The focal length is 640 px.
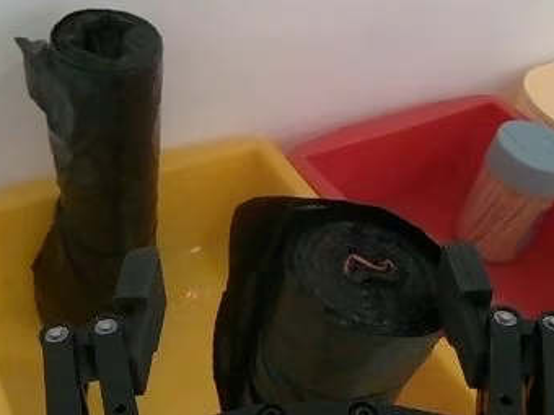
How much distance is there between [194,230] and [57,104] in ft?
0.467

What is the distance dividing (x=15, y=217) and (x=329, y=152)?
175 mm

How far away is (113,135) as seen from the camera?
0.802 ft

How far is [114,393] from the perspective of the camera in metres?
0.142

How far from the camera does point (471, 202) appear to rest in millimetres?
414

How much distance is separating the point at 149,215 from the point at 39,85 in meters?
0.074

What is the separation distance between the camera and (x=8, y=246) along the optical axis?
1.020 ft

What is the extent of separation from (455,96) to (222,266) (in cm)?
21.2

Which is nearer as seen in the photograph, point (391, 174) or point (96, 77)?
point (96, 77)

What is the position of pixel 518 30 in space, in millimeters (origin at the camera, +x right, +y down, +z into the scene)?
(170, -125, 447)

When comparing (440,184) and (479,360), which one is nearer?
(479,360)

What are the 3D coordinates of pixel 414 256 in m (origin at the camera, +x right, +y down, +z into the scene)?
(0.039, 0.014, 0.183)

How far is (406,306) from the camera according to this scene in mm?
170

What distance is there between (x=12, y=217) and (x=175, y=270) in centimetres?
9.6

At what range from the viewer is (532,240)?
41.3 cm

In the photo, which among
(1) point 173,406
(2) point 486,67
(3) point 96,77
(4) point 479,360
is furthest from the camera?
(2) point 486,67

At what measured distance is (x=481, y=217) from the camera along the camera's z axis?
40.8 cm

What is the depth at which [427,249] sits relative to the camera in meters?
0.185

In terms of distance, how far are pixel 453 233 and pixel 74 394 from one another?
33.8 cm

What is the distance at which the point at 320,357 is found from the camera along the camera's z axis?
0.168 meters

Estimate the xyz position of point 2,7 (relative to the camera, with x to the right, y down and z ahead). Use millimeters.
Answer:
(-109, -80, 254)

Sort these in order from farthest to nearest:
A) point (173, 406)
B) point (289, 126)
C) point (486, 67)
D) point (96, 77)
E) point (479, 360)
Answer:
point (486, 67) → point (289, 126) → point (173, 406) → point (96, 77) → point (479, 360)
